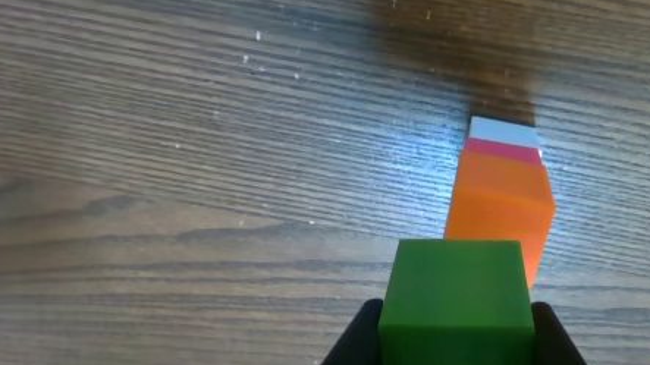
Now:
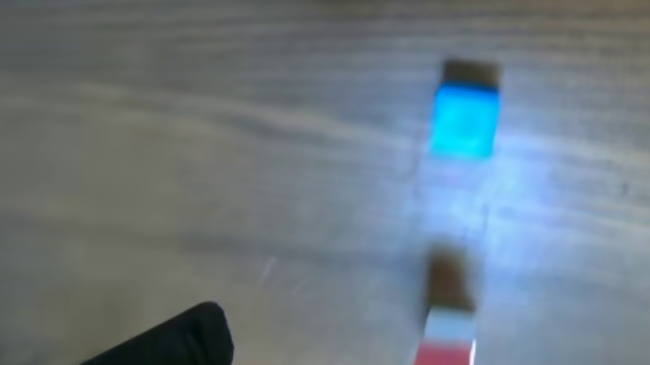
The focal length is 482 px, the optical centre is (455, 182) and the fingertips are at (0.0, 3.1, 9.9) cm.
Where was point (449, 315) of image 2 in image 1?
[502, 125]
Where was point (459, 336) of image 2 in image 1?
[520, 141]
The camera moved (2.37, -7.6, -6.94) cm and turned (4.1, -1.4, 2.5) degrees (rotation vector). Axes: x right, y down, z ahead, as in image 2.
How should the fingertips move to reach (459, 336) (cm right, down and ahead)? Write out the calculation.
Same point in image 1: (520, 141)
Lens distortion: small
Corrected for the turn = (520, 141) rotated by (-4.1, 1.4, -2.5) degrees = (531, 172)
Shift in y = 172 - 336 = -164 px
Pixels from centre = 172 - 182 = -10 px
Depth = (focal length · move down - pixels from centre · move ahead) / shift = (482 · (-7.6) - (-10) · (-6.94)) / (-164) = (-3663.2 - 69.4) / (-164) = -3732.6 / (-164) = 22.8 cm
Right of the camera = (x - centre x) · depth / focal length = (459 - 455) · 22.8 / 482 = 0.2 cm
Down from the camera = (y - centre y) · depth / focal length = (336 - 182) · 22.8 / 482 = 7.3 cm
From the fingertips = (right, down, depth) - fingertips = (0.2, 7.3, 22.8) - (0.0, 3.1, 9.9) = (0.2, 4.2, 12.9) cm
If I closed now, would that point be between the fingertips? no
